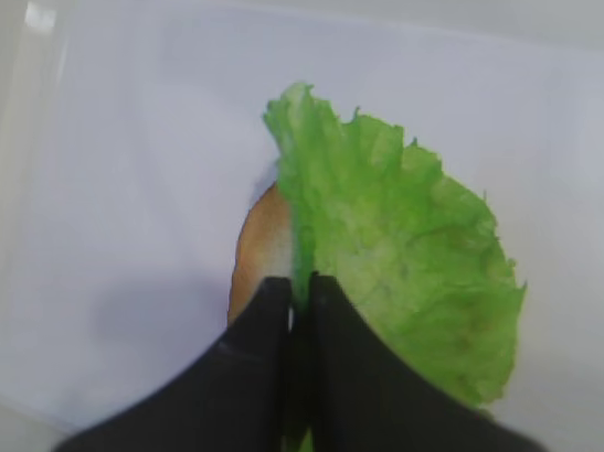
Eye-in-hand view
Question: Compute the norm of the vector from the point at (432, 334) to the point at (210, 67).
[A] 220 mm [B] 144 mm [C] 95 mm
Answer: [B] 144 mm

Question: Depth reading at the point at (75, 256)?
[A] 483 mm [B] 248 mm
Answer: [B] 248 mm

Question: Quick one: depth of the point at (421, 22)?
[A] 24 mm [B] 49 mm [C] 99 mm [D] 200 mm
Answer: [D] 200 mm

